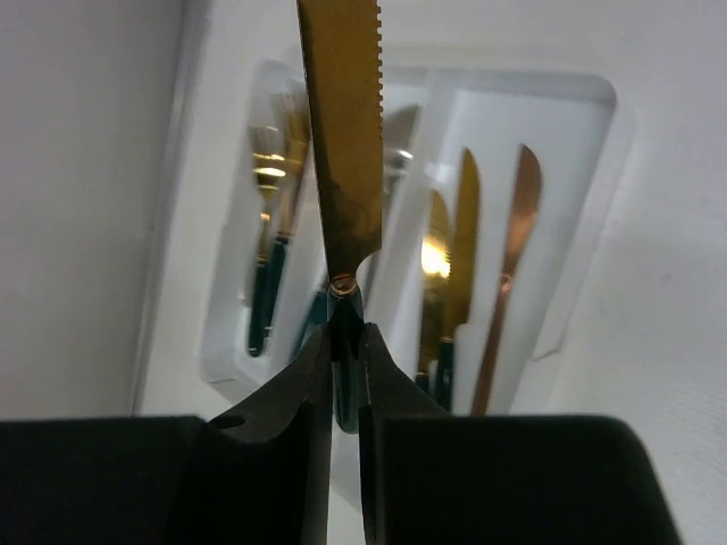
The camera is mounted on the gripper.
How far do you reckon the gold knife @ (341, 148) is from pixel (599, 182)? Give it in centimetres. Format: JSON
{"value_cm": 16.8}
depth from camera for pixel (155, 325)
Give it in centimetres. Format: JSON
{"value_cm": 52.6}
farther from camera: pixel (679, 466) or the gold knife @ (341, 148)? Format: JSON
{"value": "pixel (679, 466)"}
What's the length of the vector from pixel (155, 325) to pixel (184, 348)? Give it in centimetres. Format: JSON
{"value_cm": 7.6}
